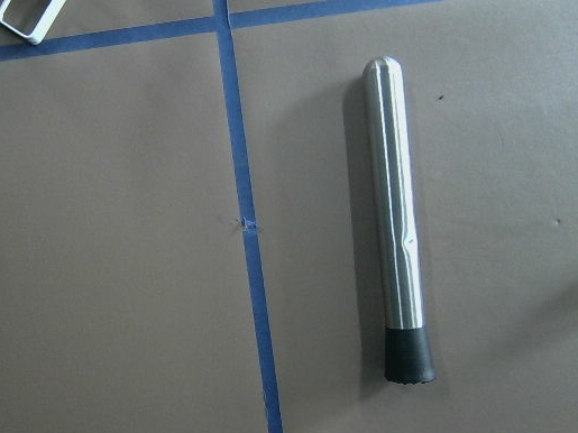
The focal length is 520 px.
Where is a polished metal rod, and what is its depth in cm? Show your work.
Location: (410, 362)
Opposite edges: (376, 59), (411, 382)
Span in the image = √((411 - 376)² + (382 - 59)²) = 325 px
Physical span ≈ 20.7 cm
Depth = focal length · physical span / span in the image = 520 · 20.7 / 325 = 33.1 cm
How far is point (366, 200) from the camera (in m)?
0.350
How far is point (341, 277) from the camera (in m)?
0.353
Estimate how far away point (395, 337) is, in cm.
33.7
